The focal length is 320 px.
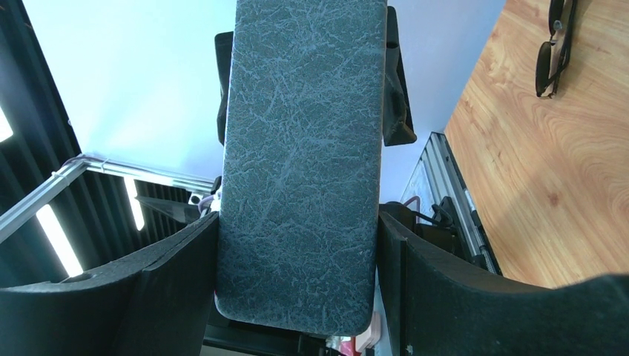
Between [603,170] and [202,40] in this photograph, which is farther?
[202,40]

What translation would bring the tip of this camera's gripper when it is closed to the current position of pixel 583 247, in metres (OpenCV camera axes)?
(0.259, 0.047, 0.144)

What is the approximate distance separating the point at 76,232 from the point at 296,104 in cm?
332.3

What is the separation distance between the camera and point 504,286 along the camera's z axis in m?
0.062

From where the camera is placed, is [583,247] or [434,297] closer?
[434,297]

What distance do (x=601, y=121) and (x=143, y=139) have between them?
0.928 m

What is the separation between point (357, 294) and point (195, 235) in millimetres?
64

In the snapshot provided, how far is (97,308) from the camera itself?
0.060 meters

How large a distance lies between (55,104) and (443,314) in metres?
2.822

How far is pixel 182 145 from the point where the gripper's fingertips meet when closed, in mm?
802

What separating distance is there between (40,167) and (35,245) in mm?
558

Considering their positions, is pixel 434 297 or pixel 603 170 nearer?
pixel 434 297

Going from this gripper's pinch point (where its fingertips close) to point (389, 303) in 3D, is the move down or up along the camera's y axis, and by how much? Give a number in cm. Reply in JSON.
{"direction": "down", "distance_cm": 2.9}

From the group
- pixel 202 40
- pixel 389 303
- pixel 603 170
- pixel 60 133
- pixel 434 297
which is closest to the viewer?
pixel 434 297

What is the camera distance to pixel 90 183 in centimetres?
284.8

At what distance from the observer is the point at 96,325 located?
61mm

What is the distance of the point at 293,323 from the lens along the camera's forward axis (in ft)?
0.411

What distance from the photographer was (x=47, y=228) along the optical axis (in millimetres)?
2296

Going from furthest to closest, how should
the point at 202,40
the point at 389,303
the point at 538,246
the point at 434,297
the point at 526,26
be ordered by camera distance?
the point at 202,40 > the point at 526,26 > the point at 538,246 > the point at 389,303 > the point at 434,297

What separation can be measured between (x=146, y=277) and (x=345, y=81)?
9.7cm

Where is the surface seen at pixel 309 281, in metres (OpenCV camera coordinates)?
(-0.001, 0.041, 0.125)

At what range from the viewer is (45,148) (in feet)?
7.126

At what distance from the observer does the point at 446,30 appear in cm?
59.9

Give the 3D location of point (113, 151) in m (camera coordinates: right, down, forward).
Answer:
(-0.570, -0.071, 0.910)

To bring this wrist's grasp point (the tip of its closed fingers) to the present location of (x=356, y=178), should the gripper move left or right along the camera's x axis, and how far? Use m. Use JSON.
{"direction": "right", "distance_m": 0.023}

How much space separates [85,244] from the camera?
9.418 ft

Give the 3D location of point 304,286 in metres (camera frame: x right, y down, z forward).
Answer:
(-0.003, 0.043, 0.125)
